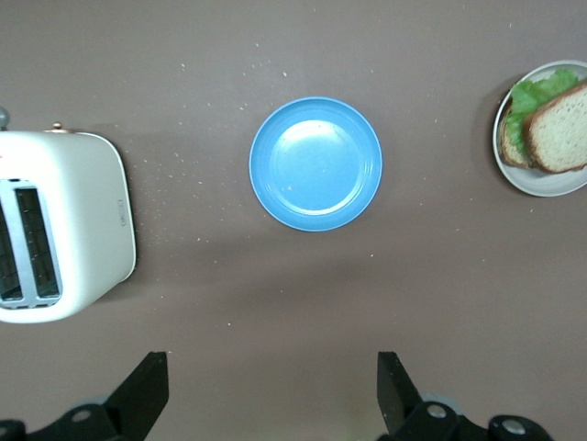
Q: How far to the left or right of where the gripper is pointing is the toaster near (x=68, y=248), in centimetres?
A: Left: 24.9 centimetres.
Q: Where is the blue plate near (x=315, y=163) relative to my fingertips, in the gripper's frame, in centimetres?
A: Right: 3.8 centimetres; up: 12.2 centimetres; forward: 39.4 centimetres.
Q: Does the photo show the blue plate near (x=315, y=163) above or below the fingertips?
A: Above.
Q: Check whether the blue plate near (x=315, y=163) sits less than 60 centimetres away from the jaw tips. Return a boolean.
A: True
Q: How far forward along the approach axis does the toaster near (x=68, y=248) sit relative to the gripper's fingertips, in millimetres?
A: Approximately 237 millimetres.
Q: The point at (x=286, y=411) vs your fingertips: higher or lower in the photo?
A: Lower.
